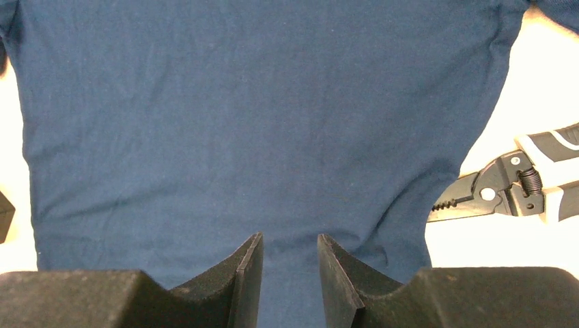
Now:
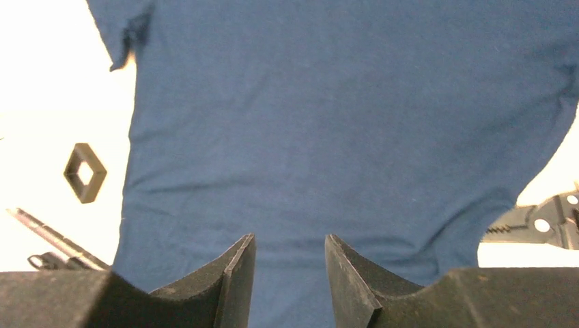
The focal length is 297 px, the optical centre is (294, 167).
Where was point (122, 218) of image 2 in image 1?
[38, 253]
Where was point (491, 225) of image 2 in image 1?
[437, 202]
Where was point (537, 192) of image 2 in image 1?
[478, 156]
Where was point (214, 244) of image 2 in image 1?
[146, 266]
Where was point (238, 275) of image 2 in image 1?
on the gripper
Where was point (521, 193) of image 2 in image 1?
[464, 161]
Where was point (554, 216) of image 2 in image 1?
[499, 182]
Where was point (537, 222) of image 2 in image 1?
[482, 191]
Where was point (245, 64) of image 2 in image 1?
[142, 52]
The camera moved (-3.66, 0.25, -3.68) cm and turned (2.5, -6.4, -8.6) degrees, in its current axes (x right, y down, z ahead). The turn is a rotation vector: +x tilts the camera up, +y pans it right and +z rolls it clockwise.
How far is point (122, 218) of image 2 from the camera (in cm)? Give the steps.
In image 1: (38, 253)
Lens distortion: small
Corrected for the turn = (38, 253) rotated by (-2.5, 6.4, 8.6) degrees = (79, 225)
Parallax in x = 79 - 122 = -43 px
Pixels from centre = 79 - 294 = -215 px
Depth = (focal length * move right - pixels from centre * move ahead) / parallax = (297 * (-3.66) - (-215) * (-3.68)) / (-43) = (-1087.02 - 791.2) / (-43) = -1878.22 / (-43) = 43.7 cm
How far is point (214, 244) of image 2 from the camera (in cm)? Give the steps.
In image 1: (146, 266)
Lens distortion: small
Corrected for the turn = (146, 266) rotated by (-2.5, 6.4, 8.6) degrees = (170, 255)
Parallax in x = 170 - 214 = -44 px
Pixels from centre = 170 - 294 = -124 px
Depth = (focal length * move right - pixels from centre * move ahead) / parallax = (297 * (-3.66) - (-124) * (-3.68)) / (-44) = (-1087.02 - 456.32) / (-44) = -1543.34 / (-44) = 35.1 cm
